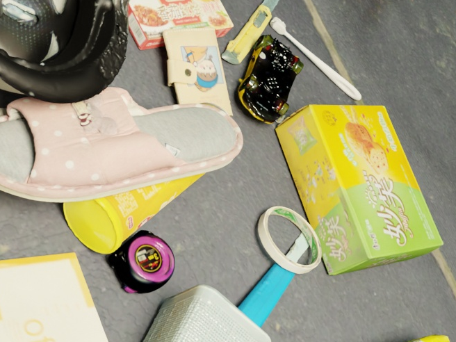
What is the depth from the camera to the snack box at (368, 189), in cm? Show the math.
Edge pixels: (327, 105), (388, 264)
Actual size across the view: about 22.1 cm
Size in pixels = sqrt((388 - 327)^2 + (264 - 105)^2) = 170 px
Focal length: about 640 px
Distance = focal length * actual size / size in pixels = 640 * 22.1 / 170 = 83.2 cm
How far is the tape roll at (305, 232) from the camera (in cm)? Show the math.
Edge pixels: (263, 212), (315, 267)
Actual size across the view: about 9.0 cm
Size in pixels = sqrt((315 - 263)^2 + (267 - 212)^2) = 76 px
Distance = focal length * actual size / size in pixels = 640 * 9.0 / 76 = 75.8 cm
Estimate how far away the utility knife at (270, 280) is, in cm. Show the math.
Edge pixels: (308, 243), (247, 317)
Actual size across the view: about 10.9 cm
Size in pixels = sqrt((308 - 247)^2 + (317 - 243)^2) = 96 px
Distance = focal length * actual size / size in pixels = 640 * 10.9 / 96 = 72.7 cm
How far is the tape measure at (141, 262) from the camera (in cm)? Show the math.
Edge pixels: (119, 282), (169, 245)
Actual size across the view: about 6.1 cm
Size in pixels = sqrt((169 - 119)^2 + (282 - 245)^2) = 62 px
Distance = focal length * actual size / size in pixels = 640 * 6.1 / 62 = 63.0 cm
